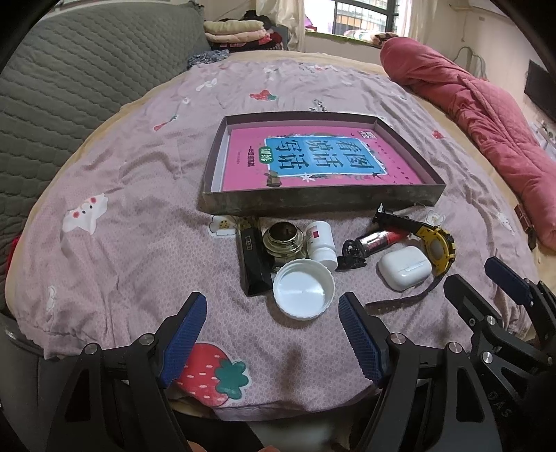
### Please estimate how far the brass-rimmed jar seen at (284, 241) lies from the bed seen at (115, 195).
About 0.258 meters

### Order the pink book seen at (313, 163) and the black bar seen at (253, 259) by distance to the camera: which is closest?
The black bar

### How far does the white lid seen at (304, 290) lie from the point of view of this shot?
About 0.172 meters

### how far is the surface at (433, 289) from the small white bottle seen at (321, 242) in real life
About 0.133 meters

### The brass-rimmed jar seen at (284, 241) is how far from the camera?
About 0.182 meters

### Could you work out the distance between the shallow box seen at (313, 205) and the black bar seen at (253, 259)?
About 0.088 meters

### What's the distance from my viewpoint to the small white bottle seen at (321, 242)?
About 0.194 meters

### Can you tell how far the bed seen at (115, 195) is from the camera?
About 0.246 meters

